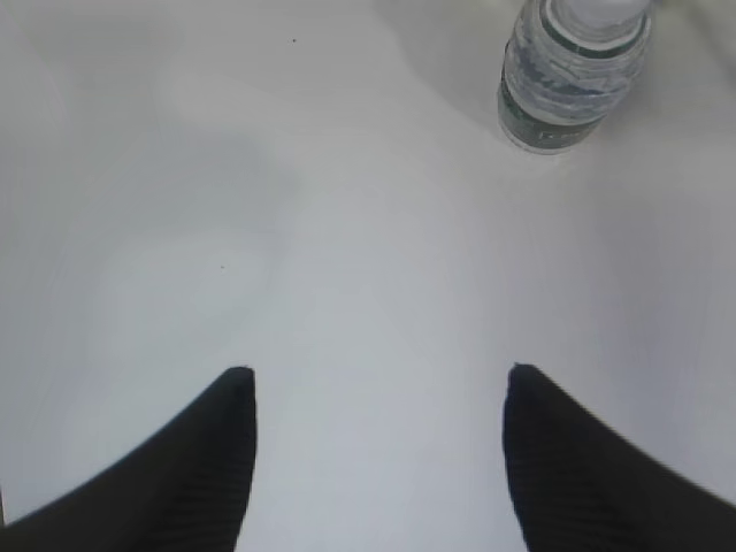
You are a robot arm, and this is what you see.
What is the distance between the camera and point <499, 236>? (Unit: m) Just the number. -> 0.358
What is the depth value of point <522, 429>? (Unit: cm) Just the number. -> 10.6
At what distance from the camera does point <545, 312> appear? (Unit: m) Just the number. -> 0.352
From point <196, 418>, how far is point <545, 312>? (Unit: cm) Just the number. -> 29.3
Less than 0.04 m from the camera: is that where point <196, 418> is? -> No
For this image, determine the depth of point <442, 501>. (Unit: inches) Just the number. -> 14.2
